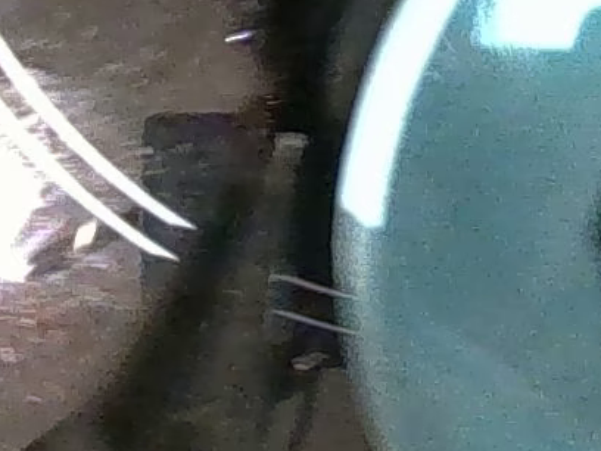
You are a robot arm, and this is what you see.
Q: If I'm looking through this camera, how far away is the spot at 3,154 in cm? Tell me briefly.
A: The depth of the spot at 3,154 is 17.5 cm.
Q: From the camera, how far is the spot at 117,55 in cm? Tell me briefly.
A: Measured from the camera, the spot at 117,55 is 17.1 cm away.
Q: Find the depth of the spot at 40,207. I need it in cm. Tell me briefly.
A: In this image, the depth of the spot at 40,207 is roughly 17.8 cm.
